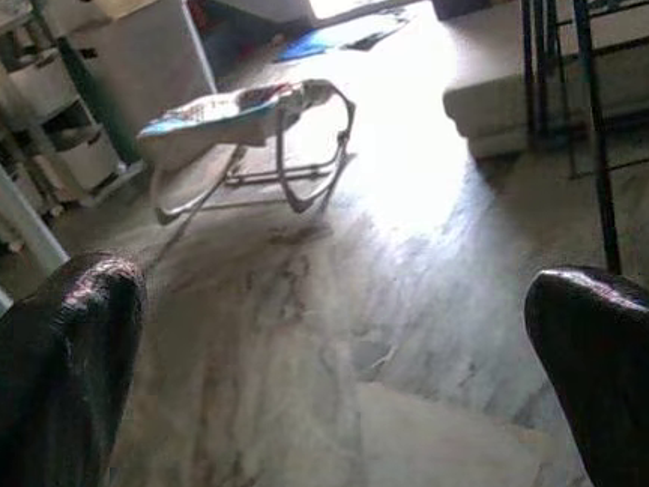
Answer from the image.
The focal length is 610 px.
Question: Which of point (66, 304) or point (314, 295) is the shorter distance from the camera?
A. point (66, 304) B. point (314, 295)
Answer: A. point (66, 304)

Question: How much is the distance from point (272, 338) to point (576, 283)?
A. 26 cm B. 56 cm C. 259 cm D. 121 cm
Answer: D. 121 cm

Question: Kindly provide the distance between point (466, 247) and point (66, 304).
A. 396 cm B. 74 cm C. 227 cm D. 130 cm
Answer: D. 130 cm

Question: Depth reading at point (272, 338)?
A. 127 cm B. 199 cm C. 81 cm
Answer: A. 127 cm

